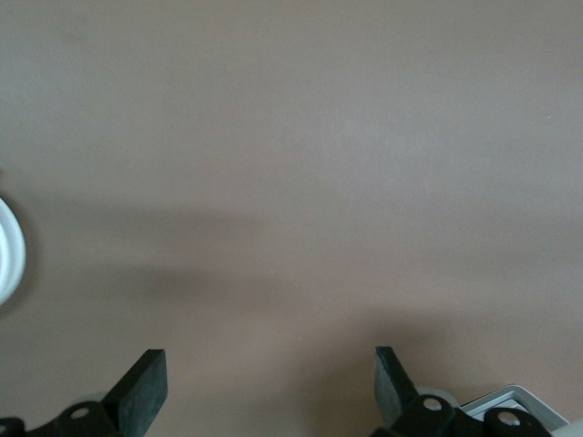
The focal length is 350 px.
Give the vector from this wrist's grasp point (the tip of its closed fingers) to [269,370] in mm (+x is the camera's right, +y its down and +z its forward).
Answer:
(-19, 111, 248)

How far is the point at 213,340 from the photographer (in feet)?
1.31

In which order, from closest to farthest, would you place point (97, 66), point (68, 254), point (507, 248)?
point (97, 66)
point (68, 254)
point (507, 248)

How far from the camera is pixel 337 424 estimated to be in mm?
431

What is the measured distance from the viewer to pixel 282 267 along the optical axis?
39.7cm

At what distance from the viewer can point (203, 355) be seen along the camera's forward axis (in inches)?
15.84

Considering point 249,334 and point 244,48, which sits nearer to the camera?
point 244,48

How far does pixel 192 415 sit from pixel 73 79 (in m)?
0.39

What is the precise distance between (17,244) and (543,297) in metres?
0.60

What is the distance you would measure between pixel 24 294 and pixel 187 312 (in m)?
0.17

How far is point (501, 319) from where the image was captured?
43.1 cm

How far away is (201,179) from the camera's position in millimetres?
375

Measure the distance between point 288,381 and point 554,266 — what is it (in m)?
0.35

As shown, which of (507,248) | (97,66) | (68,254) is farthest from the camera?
(507,248)

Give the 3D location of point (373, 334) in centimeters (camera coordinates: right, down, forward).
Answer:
(9.5, 13.3, 41.9)

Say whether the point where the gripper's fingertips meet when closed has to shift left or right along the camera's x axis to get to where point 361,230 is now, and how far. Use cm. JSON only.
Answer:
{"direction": "right", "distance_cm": 8.6}

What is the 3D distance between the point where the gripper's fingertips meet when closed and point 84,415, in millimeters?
81

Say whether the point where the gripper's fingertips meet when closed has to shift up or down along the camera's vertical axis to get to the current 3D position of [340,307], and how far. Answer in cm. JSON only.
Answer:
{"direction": "down", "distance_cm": 3.6}

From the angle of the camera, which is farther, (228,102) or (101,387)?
(101,387)

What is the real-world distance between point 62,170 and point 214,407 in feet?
1.02

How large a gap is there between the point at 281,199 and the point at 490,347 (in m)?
0.32

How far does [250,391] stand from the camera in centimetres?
41.4

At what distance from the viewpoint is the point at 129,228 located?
375 mm

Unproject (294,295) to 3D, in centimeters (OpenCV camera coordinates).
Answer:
(0.0, 8.3, 40.2)

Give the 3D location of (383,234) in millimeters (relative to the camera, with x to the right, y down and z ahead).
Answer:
(102, 14, 402)

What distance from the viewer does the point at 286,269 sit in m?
0.40

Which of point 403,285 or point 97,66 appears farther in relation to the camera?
point 403,285
